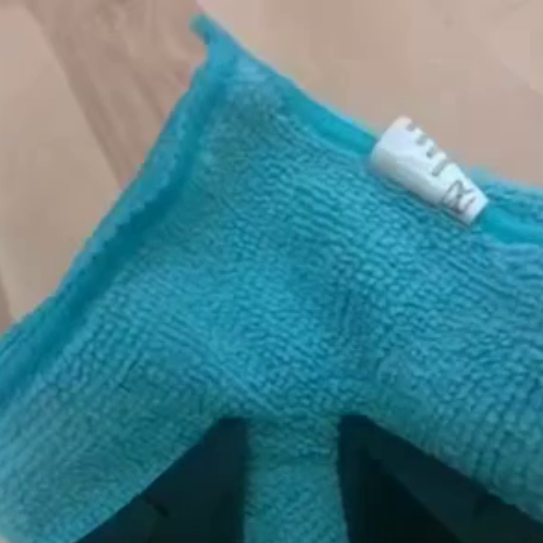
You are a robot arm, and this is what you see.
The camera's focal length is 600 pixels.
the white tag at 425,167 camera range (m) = 0.11
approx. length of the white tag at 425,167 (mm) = 25
